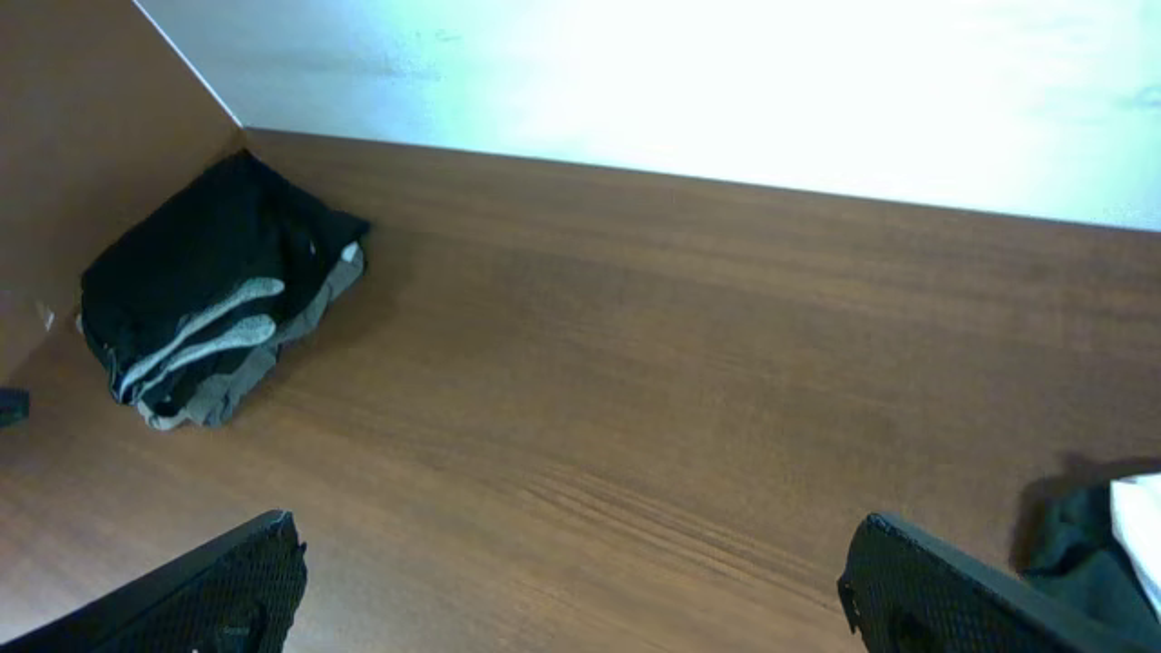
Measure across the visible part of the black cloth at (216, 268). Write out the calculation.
Actual size ≈ 29.5 cm
Endpoints: (100, 359), (311, 196)
Size in pixels = √((311 − 100)² + (359 − 196)²) = 267 px
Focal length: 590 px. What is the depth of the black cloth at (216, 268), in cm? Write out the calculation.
Distance = focal length × actual size / size in pixels = 590 × 29.5 / 267 = 65.2 cm
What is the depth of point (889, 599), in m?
0.08
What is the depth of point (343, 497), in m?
0.58
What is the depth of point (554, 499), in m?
0.53
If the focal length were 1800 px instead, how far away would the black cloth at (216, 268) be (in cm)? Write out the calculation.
Distance = focal length × actual size / size in pixels = 1800 × 29.5 / 267 = 198.9 cm
